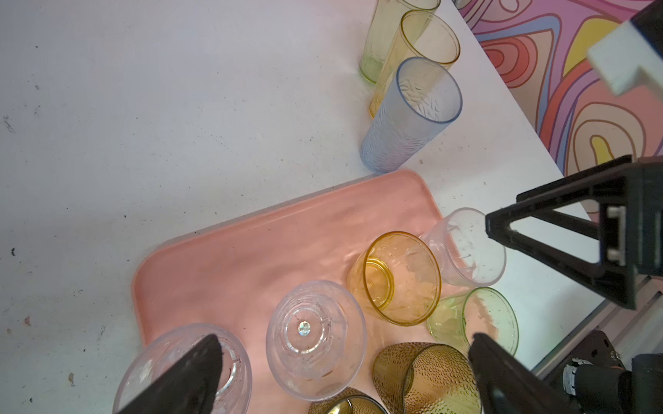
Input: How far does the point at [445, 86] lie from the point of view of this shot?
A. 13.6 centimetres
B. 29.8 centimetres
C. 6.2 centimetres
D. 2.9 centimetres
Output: B.
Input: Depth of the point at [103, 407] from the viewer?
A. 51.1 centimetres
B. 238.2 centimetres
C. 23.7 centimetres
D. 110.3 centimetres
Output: C.
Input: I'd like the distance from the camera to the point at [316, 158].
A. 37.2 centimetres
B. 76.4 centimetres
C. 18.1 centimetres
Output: A.
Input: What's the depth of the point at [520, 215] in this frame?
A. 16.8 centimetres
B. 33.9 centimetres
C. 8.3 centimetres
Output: A.
